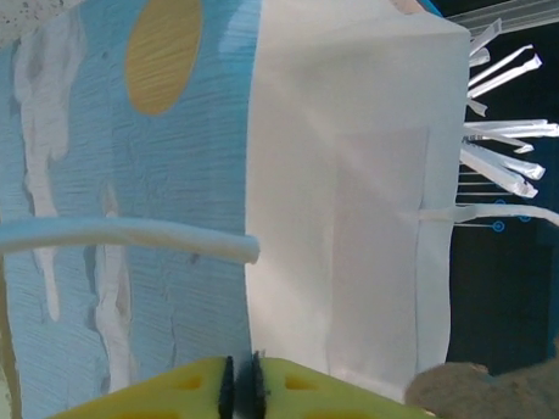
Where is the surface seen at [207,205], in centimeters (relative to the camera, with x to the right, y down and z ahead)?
(-1.5, -0.1, 9.8)

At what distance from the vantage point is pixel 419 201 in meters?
0.212

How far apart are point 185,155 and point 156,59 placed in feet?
0.082

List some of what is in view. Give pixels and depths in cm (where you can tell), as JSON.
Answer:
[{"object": "paper bag", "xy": [134, 146], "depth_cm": 11.4}, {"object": "white twisted-paper handle", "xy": [54, 241]}]

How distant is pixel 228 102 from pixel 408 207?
13.8 cm

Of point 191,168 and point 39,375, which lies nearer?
point 191,168

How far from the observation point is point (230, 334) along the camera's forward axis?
9.6 centimetres

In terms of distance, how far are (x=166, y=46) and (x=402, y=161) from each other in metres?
0.133

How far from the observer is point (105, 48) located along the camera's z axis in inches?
4.82

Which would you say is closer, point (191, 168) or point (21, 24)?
point (191, 168)

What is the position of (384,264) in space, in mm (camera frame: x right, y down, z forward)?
(46, 25, 217)

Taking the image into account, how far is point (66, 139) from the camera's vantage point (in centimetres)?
14.0

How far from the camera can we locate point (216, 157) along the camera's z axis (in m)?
0.096

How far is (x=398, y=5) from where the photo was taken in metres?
0.734

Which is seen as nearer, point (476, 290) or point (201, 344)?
point (201, 344)

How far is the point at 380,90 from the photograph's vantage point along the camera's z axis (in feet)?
0.662

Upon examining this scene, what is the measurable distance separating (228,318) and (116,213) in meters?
0.046

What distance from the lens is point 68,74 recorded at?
13.7cm
